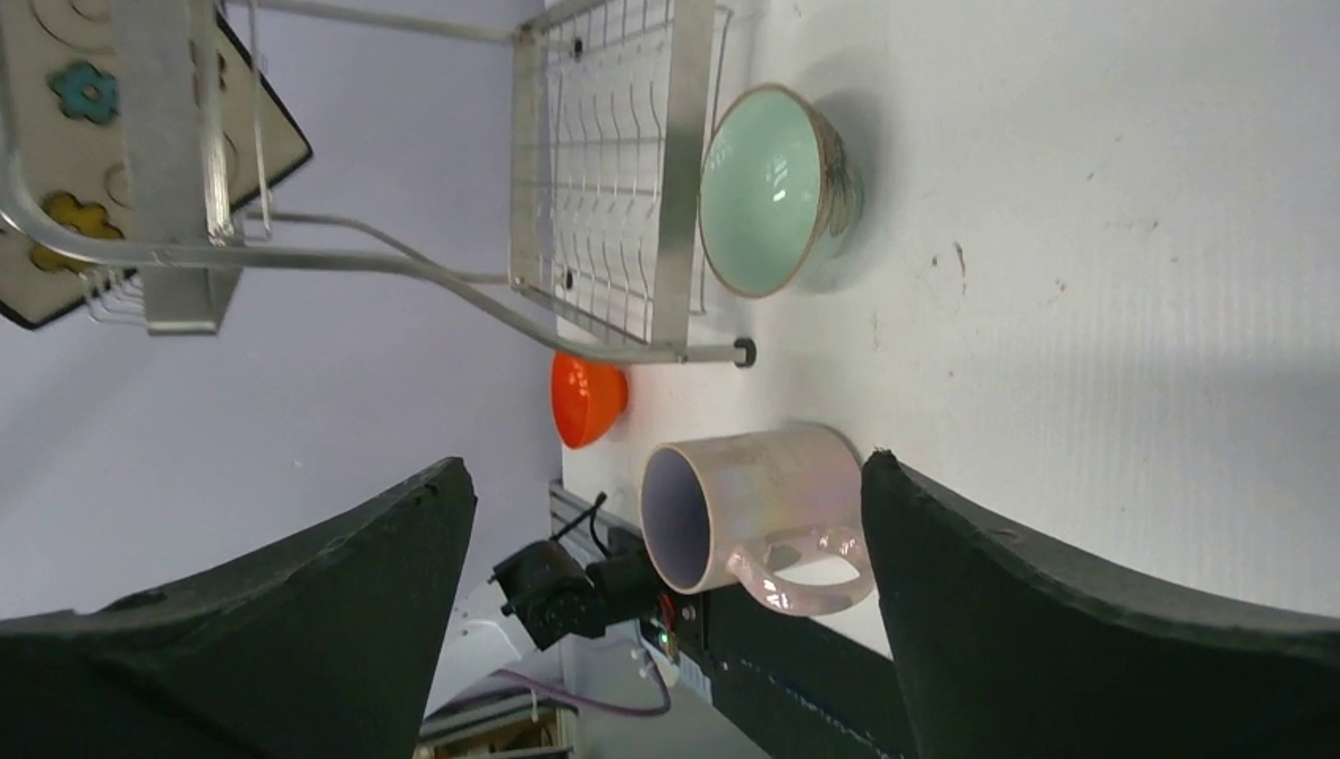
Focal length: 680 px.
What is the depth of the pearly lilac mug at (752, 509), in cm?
37.8
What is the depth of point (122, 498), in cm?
72.2
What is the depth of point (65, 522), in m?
0.704
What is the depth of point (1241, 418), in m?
0.249
